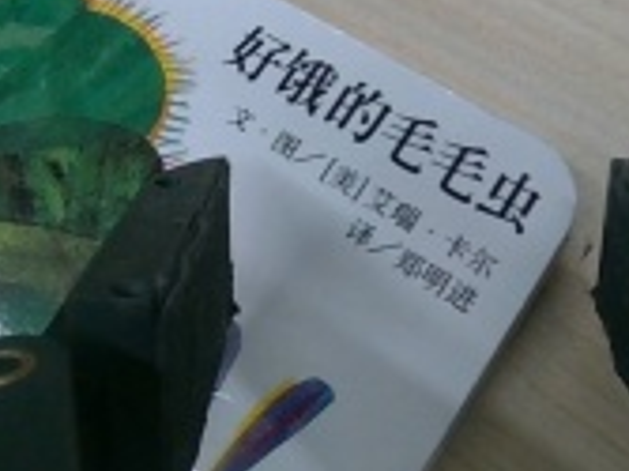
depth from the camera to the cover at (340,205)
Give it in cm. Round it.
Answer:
13 centimetres
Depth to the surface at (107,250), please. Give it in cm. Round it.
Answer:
8 centimetres
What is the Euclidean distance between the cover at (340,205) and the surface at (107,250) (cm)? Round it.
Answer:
6 centimetres
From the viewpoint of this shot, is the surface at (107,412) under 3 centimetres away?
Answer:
nope
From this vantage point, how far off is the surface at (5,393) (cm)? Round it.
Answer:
6 centimetres
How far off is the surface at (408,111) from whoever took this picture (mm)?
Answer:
130 millimetres
